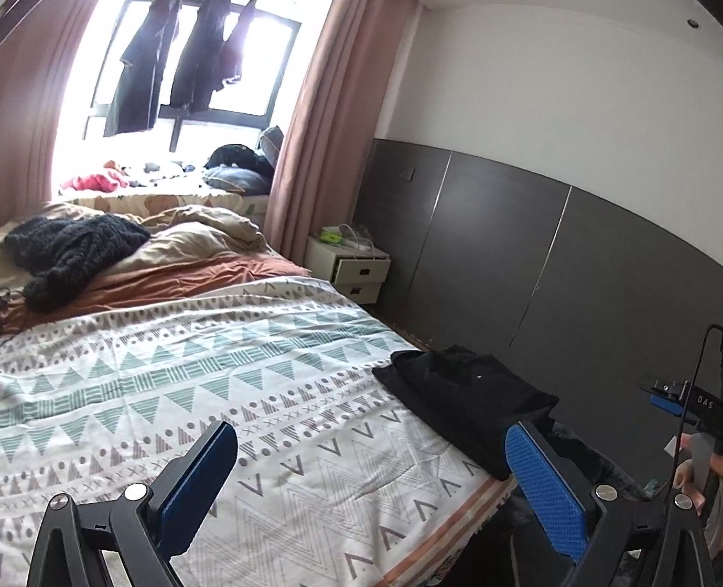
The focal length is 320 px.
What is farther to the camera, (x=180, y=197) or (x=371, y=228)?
(x=371, y=228)

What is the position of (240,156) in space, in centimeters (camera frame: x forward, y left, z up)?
(186.2, 78.0, 90.6)

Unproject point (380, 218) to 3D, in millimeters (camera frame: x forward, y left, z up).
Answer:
(2080, -122, 495)

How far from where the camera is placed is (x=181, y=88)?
4.659 feet

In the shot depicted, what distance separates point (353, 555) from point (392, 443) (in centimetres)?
24.7

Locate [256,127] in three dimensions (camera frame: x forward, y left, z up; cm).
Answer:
(237.2, 88.3, 142.1)

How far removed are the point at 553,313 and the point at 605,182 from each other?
2.257ft

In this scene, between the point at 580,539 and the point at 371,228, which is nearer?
the point at 580,539

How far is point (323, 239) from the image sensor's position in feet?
6.199

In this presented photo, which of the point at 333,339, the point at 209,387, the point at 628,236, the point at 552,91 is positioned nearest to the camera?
the point at 209,387

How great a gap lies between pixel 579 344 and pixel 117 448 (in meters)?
1.647

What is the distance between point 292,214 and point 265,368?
1271 mm

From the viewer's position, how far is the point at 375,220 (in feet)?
6.903

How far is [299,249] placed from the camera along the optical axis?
1.886m

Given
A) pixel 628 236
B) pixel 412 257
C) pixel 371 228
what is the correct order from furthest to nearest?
pixel 371 228 → pixel 412 257 → pixel 628 236

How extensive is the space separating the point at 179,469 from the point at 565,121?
1799mm

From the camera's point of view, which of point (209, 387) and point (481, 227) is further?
point (481, 227)

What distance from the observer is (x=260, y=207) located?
1808 mm

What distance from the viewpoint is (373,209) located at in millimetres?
2114

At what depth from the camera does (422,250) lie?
1.861 meters

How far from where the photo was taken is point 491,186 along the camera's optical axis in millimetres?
1526

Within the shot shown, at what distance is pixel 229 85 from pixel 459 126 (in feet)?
4.843

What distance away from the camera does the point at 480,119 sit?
153.9 cm
